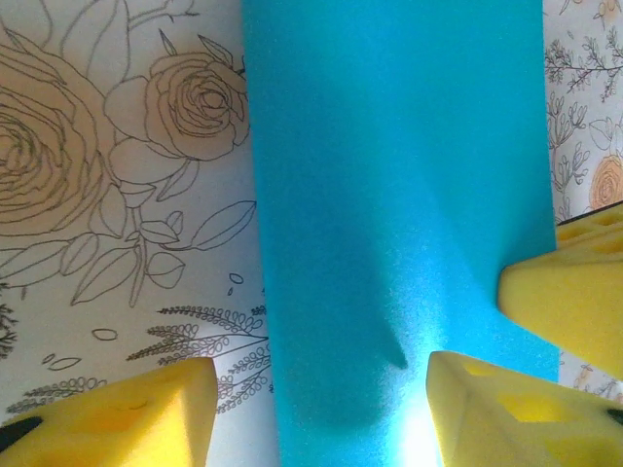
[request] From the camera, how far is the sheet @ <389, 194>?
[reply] Looks like 10.3cm.
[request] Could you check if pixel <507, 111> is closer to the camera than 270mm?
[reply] Yes
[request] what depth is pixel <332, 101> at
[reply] Its depth is about 9.6cm.
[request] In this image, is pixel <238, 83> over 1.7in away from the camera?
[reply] Yes
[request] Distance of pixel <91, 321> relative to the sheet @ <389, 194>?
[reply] It comes to 8.1cm.
